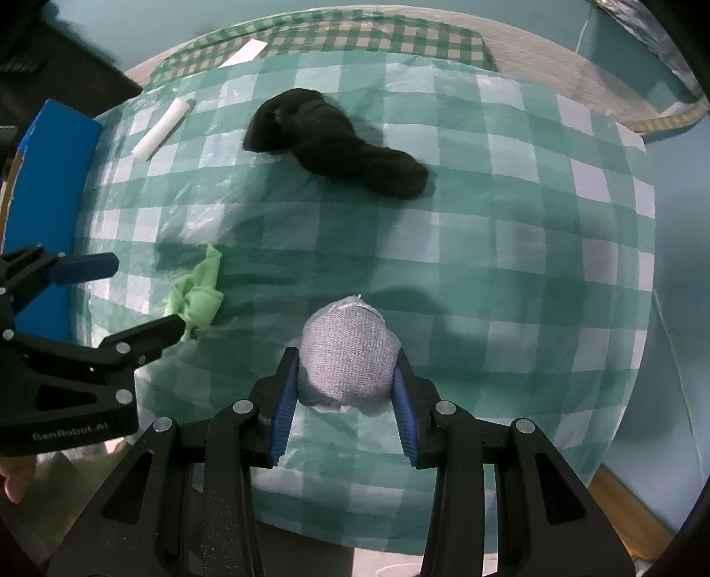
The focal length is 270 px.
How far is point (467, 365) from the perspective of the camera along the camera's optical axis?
14.1 cm

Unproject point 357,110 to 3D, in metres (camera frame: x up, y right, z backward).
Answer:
(0.119, 0.010, -0.157)

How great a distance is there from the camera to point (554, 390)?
0.423 feet

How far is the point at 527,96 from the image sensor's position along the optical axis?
0.437 feet

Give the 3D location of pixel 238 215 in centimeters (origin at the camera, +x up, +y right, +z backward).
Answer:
(4.8, -7.0, -16.9)

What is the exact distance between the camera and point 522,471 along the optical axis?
0.147 ft

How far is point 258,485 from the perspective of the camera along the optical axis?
162mm

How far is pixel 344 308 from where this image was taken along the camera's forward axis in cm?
10.3

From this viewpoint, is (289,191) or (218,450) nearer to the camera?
(218,450)

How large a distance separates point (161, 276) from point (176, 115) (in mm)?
147

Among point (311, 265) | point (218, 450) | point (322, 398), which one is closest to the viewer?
point (218, 450)

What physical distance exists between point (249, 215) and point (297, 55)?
0.150 metres

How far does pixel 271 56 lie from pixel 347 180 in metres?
0.154

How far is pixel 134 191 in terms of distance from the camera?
19.2 centimetres

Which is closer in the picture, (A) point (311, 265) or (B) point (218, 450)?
(B) point (218, 450)

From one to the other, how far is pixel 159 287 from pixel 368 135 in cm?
18.9

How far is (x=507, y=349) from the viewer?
137 millimetres
